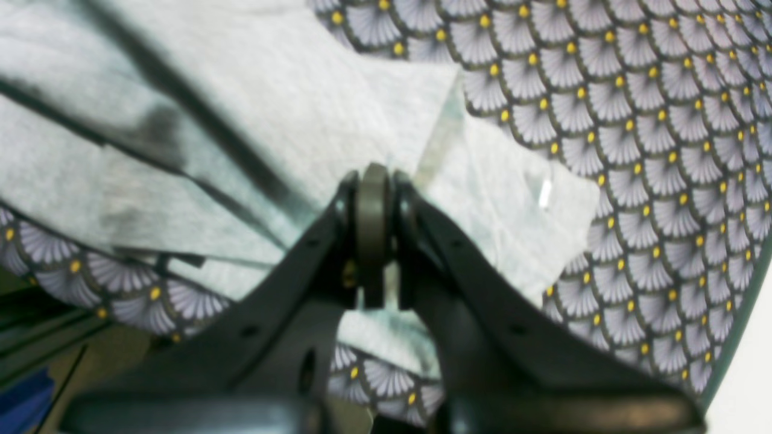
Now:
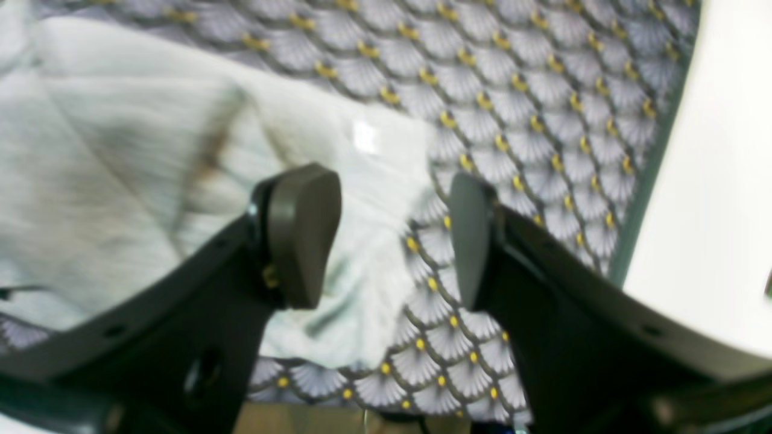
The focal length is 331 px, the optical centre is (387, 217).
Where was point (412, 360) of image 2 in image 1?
hidden
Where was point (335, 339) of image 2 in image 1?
hidden
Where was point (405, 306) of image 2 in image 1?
hidden
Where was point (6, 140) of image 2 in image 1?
[247, 128]
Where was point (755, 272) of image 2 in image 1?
out of view
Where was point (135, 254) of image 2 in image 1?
hidden
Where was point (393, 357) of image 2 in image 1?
hidden
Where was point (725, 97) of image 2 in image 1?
out of view
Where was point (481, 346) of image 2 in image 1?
hidden
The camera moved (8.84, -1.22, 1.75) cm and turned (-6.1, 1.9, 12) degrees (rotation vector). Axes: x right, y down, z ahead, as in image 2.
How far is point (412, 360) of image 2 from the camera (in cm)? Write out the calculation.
In image 1: hidden, so can't triangulate
Estimated depth ~ 20.5 cm
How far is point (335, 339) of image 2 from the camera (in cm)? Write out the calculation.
In image 1: hidden, so can't triangulate
Estimated depth ~ 17.5 cm
